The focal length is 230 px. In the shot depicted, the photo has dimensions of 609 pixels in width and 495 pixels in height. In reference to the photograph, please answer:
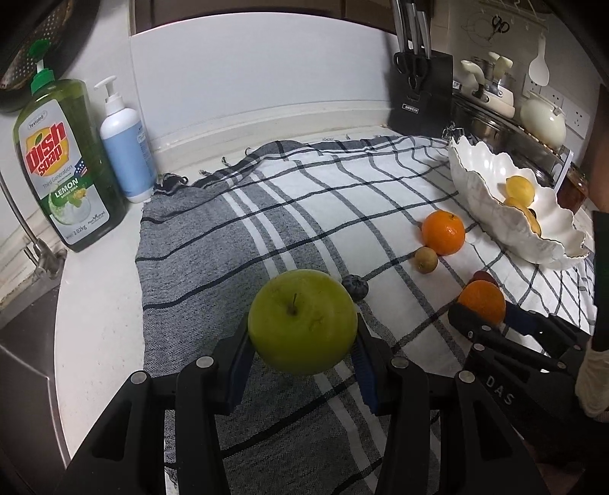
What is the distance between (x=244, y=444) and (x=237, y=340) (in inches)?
3.35

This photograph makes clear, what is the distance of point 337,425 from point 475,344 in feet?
0.310

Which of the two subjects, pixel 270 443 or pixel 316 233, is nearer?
pixel 270 443

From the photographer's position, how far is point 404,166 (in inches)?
13.11

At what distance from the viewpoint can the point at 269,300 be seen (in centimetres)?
9.2

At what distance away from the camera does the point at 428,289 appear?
18.5 cm

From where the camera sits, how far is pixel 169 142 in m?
0.297

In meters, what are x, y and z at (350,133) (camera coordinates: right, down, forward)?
(0.100, -0.255, 0.421)

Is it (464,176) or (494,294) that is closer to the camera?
(494,294)

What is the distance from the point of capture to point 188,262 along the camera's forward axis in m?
0.199

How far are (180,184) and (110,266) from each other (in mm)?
131

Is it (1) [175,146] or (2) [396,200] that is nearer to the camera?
(2) [396,200]

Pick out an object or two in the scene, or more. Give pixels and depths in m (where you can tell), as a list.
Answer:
- white pump bottle (125, 141): 0.202 m
- green apple (302, 322): 0.085 m
- green dish soap bottle (64, 163)
- black knife block (424, 91): 0.351 m

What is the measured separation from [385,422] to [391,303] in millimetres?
94

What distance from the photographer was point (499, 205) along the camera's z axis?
17.9cm

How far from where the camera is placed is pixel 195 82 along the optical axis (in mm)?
254

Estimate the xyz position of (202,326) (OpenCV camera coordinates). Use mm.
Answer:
(-75, 51, 160)

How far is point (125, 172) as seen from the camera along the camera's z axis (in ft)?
0.757
